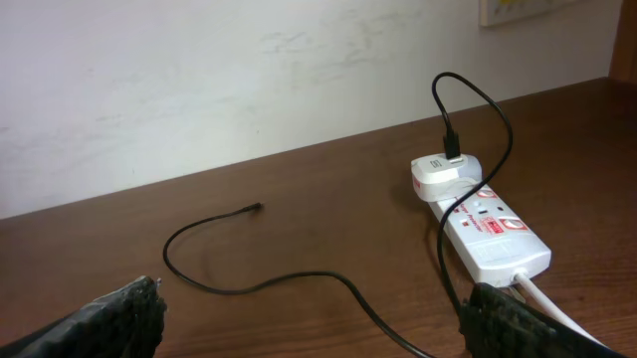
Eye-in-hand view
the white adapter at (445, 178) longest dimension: 0.071 m
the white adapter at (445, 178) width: 0.049 m
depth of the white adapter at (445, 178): 0.340 m
